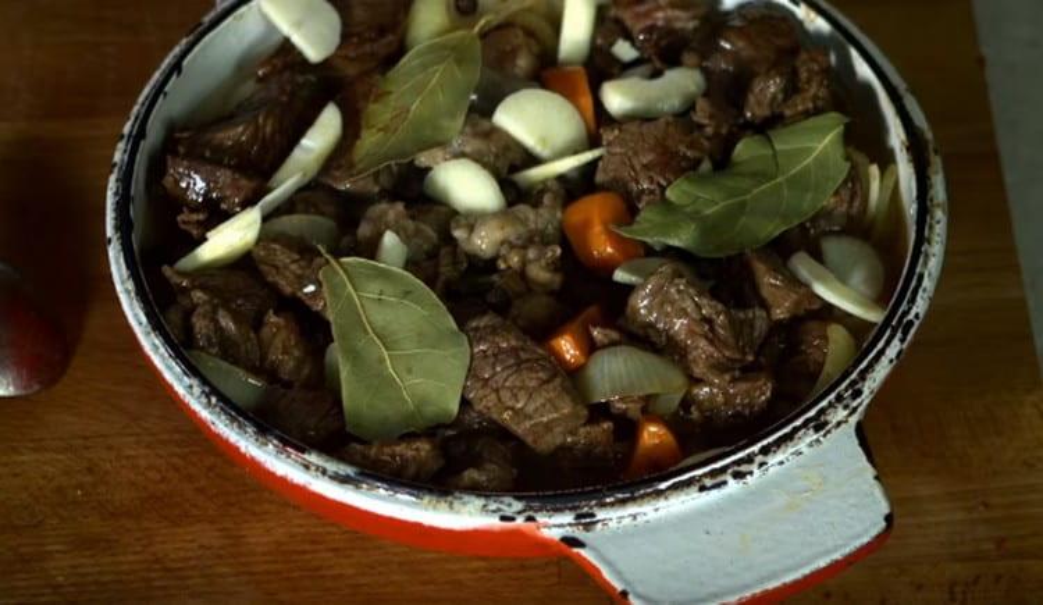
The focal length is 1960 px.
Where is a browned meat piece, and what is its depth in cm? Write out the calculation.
Position in the image: (259, 125)
Endpoints: (182, 156), (327, 91)
Apparent size = √((327 − 182)² + (156 − 91)²) = 159 px
Real size ≈ 5.0 cm
Depth = focal length × real size ÷ apparent size = 1960 × 5.0 ÷ 159 = 61.6 cm
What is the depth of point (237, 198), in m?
0.608
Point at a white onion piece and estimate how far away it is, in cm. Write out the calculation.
Position in the image: (630, 377)
Endpoints: (577, 372), (687, 383)
Apparent size = √((687 − 577)² + (383 − 372)²) = 111 px
Real size ≈ 3.2 cm
Depth = focal length × real size ÷ apparent size = 1960 × 3.2 ÷ 111 = 56.5 cm
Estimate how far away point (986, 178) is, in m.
0.707
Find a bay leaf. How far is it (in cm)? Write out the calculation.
Position in the image: (751, 191)
Endpoints: (626, 235), (843, 146)
Apparent size = √((843 − 626)² + (235 − 146)²) = 235 px
Real size ≈ 7.1 cm
Depth = focal length × real size ÷ apparent size = 1960 × 7.1 ÷ 235 = 59.2 cm
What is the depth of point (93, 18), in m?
0.745
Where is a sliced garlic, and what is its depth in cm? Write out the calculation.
Position in the image: (652, 93)
Endpoints: (601, 102), (705, 85)
Apparent size = √((705 − 601)² + (102 − 85)²) = 105 px
Real size ≈ 3.4 cm
Depth = focal length × real size ÷ apparent size = 1960 × 3.4 ÷ 105 = 63.5 cm
